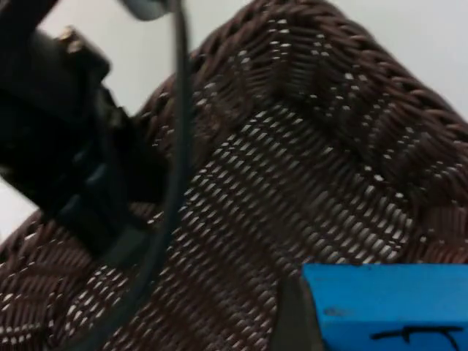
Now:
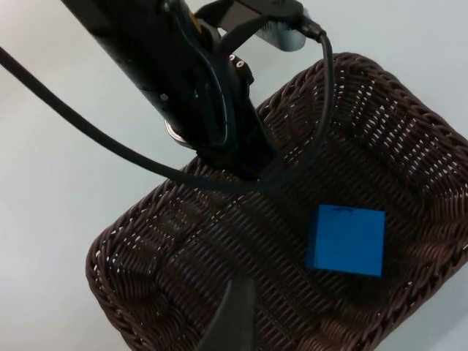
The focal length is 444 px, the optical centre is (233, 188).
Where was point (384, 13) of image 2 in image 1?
out of view
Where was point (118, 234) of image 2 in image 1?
hidden
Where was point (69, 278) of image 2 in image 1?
hidden
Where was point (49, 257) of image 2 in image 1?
hidden
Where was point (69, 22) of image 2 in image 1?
out of view
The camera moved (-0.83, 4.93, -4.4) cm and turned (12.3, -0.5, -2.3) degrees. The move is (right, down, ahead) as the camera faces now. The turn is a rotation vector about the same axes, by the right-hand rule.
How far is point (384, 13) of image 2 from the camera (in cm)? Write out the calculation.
Match in image 1: out of view, so can't triangulate
Depth ≈ 47.2 cm
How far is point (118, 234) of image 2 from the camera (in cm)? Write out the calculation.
Match in image 1: hidden, so can't triangulate
Depth ≈ 35.2 cm
